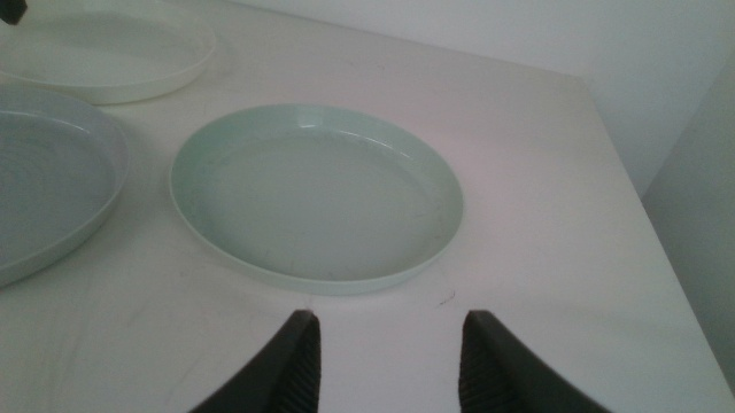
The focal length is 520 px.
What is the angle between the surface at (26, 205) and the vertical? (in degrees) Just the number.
89
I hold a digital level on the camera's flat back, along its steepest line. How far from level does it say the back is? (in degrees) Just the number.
51
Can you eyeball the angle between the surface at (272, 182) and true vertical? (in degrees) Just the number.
89
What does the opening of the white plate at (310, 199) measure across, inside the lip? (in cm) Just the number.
18.0
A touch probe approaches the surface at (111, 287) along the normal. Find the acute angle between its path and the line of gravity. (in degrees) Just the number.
0
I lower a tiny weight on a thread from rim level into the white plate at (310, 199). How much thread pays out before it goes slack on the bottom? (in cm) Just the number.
1.5
